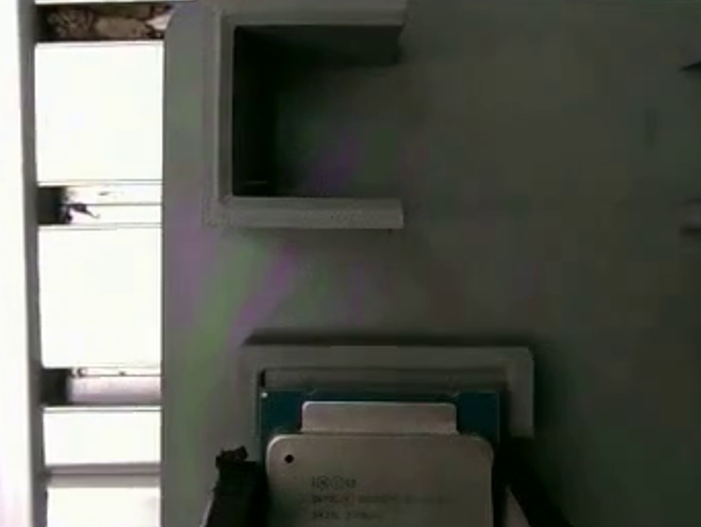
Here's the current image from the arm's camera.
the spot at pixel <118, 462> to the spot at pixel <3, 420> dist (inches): 1
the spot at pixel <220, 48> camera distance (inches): 5
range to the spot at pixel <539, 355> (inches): 7
